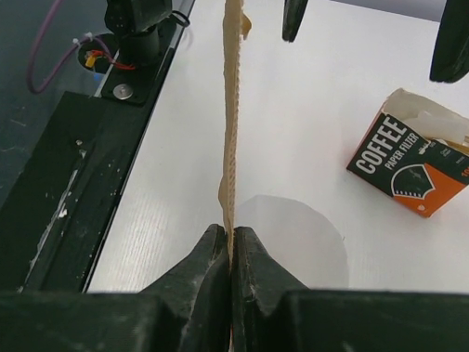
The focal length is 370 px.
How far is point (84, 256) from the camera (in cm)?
44.3
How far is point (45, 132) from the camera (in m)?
0.518
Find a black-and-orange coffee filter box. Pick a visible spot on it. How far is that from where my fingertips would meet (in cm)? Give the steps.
Where the fingertips would meet: at (230, 235), depth ≈ 14.9 cm
Black-and-orange coffee filter box: at (421, 152), depth ≈ 43.4 cm
Ahead = object depth - fingertip depth = 43.4 - 14.9 = 28.5 cm
Right of the fingertips ≈ 22.3 cm
Down from the fingertips ≈ -6.2 cm
Straight-line distance = sqrt(ahead^2 + right^2 + down^2) = sqrt(28.5^2 + 22.3^2 + (-6.2)^2) = 36.7 cm
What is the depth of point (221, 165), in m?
0.520
